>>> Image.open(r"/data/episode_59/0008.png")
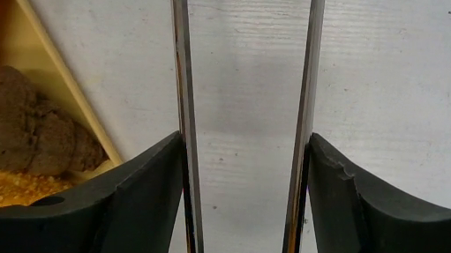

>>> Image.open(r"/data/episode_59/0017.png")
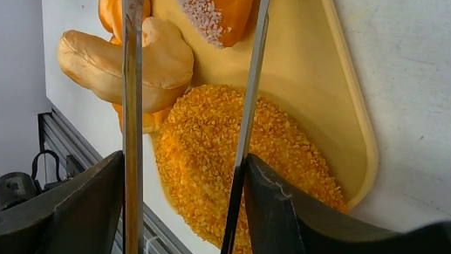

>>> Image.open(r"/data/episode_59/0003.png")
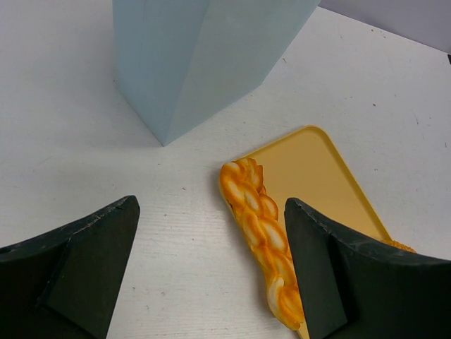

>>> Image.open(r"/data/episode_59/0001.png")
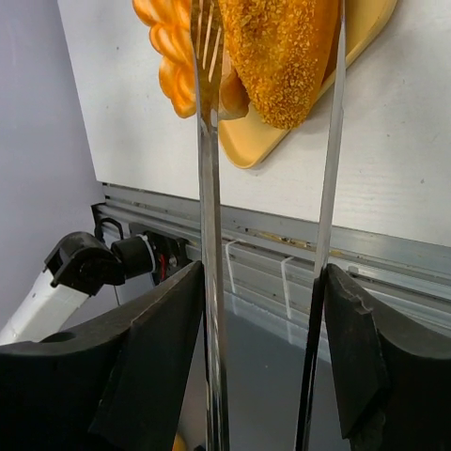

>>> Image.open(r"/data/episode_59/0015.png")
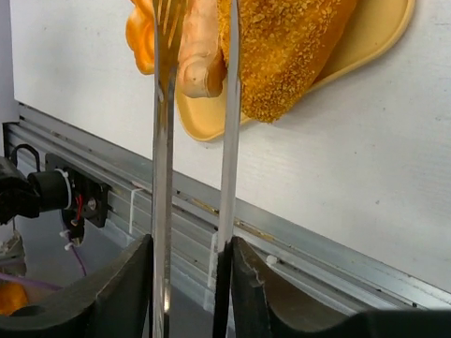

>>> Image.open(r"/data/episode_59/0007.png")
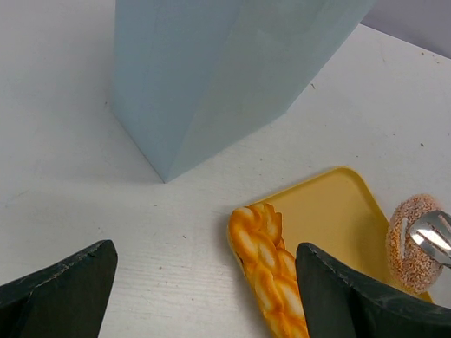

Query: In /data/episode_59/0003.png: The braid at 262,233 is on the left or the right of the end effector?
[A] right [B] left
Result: A
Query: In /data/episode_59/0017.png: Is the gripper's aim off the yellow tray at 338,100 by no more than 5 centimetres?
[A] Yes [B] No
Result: B
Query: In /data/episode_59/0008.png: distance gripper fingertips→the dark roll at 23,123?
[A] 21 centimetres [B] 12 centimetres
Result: B
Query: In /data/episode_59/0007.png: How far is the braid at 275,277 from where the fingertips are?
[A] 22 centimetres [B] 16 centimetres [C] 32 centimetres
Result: A
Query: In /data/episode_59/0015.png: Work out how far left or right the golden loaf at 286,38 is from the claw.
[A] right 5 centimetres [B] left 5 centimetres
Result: A
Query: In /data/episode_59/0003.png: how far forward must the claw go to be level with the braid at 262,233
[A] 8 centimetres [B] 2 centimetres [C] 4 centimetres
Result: A
